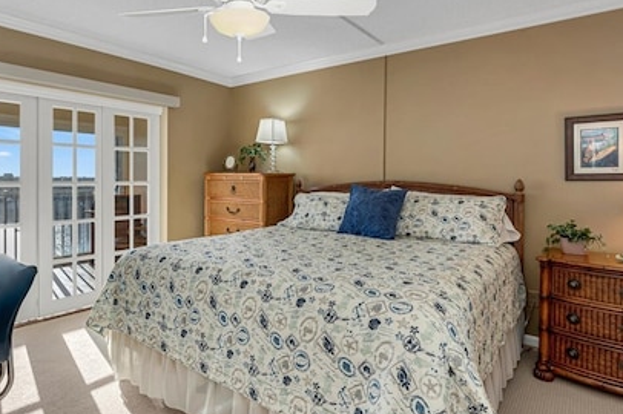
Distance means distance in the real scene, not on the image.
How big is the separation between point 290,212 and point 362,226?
56.1 inches

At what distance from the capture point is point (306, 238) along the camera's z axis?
3.00m

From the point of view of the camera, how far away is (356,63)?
13.2 feet

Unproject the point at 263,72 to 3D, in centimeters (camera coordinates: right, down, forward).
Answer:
(-57, -155, 463)

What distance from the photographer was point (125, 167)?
13.4ft

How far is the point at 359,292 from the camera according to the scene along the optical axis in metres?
1.69

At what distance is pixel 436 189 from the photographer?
3.59 metres

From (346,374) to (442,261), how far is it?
97 centimetres

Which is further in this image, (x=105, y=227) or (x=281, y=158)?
(x=281, y=158)

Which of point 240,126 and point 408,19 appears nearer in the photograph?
point 408,19

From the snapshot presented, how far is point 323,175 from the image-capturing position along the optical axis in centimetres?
433

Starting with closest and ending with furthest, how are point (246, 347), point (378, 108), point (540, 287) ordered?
point (246, 347) < point (540, 287) < point (378, 108)

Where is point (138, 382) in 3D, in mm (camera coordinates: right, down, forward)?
(-1009, 1012, 2365)

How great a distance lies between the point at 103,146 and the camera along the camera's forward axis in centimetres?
384

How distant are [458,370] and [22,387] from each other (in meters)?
2.43

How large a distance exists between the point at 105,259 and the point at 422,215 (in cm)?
301

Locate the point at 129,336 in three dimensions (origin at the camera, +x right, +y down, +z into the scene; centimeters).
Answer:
(-107, 75, 237)

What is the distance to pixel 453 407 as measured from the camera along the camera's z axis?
145 centimetres

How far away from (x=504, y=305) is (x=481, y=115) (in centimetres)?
161

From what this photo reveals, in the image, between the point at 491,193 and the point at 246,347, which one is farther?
the point at 491,193

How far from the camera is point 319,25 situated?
10.7 feet

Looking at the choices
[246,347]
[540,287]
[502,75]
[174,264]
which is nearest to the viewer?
[246,347]

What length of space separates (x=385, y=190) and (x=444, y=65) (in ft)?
4.04
